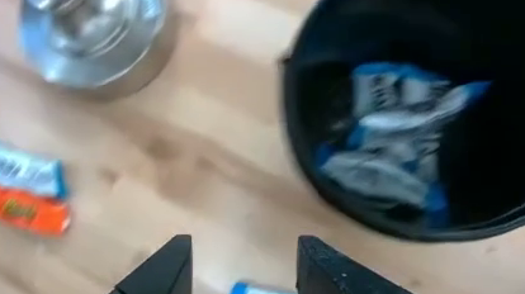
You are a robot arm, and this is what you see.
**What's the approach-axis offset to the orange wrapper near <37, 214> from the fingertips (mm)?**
214 millimetres

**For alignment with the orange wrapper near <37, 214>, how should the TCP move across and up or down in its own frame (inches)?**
Left: 6.2 inches, down: 3.3 inches

